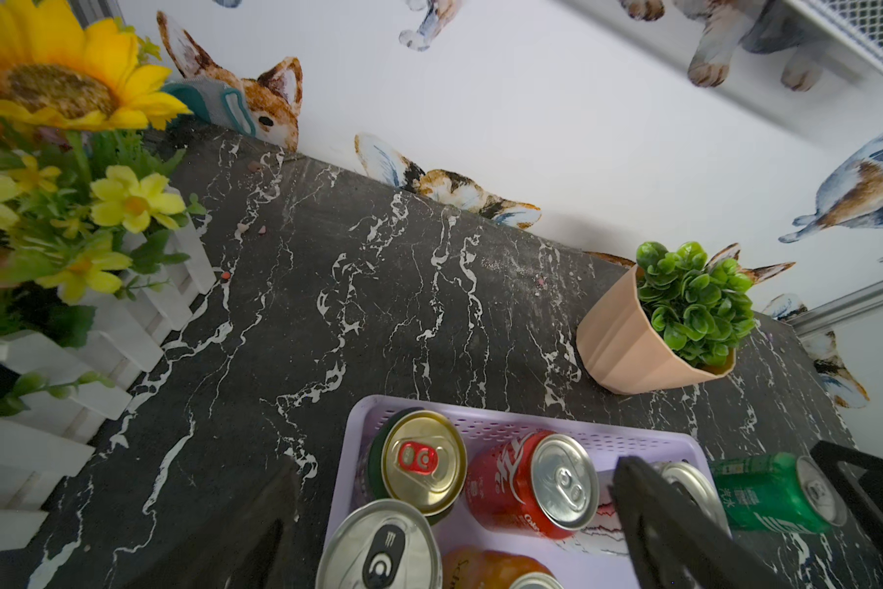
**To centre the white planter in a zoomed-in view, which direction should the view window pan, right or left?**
left

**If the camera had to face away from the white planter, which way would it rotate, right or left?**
right

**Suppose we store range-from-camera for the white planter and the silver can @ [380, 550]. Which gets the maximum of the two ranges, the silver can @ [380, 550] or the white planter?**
the white planter

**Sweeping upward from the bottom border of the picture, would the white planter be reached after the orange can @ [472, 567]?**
yes

